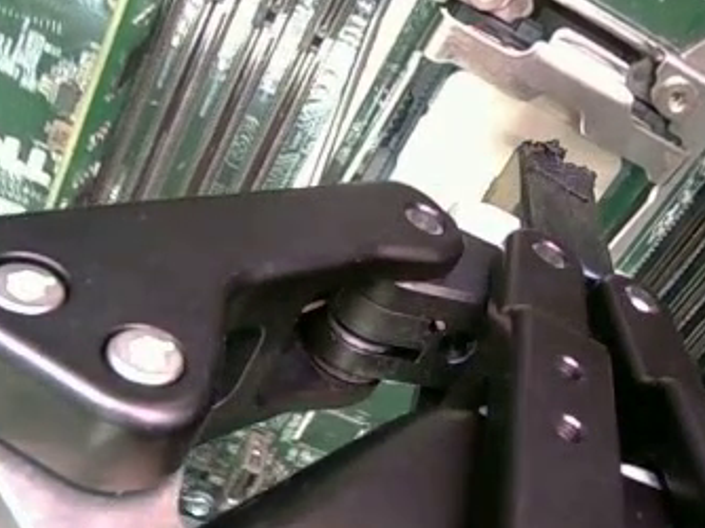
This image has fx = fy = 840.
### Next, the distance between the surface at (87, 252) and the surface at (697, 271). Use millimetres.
153 millimetres

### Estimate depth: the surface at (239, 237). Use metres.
0.096 metres

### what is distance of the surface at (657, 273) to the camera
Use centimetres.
19.3 centimetres

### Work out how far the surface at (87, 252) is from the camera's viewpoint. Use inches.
3.3 inches

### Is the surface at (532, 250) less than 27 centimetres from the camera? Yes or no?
yes

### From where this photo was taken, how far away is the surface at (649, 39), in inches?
6.4 inches

